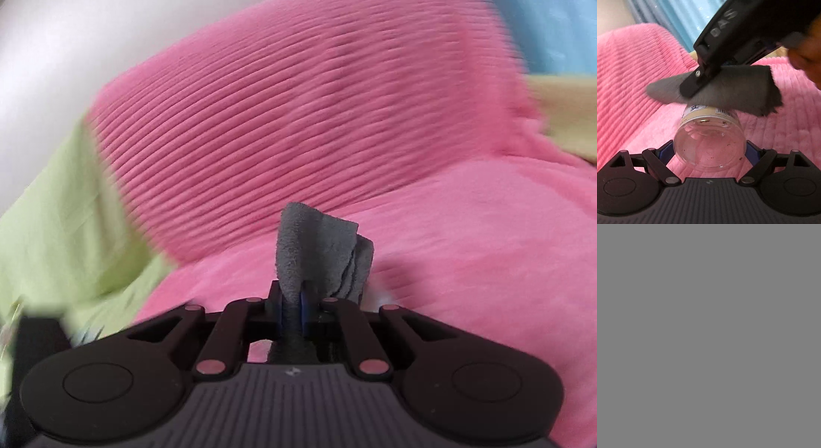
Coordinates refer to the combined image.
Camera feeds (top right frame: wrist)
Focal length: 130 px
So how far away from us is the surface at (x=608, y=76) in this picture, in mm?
Maybe 314 mm.
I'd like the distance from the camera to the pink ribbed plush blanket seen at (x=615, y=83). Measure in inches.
I'd say 13.2 in.
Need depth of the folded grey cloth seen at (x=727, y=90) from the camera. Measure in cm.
Roughly 11.8 cm from the viewpoint.
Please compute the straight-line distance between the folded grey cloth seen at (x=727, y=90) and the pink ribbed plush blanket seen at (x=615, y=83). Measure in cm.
My estimate is 39.3 cm.
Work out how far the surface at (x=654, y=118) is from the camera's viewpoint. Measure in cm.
It's about 41.2 cm away.
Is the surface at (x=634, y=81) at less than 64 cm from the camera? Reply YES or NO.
YES
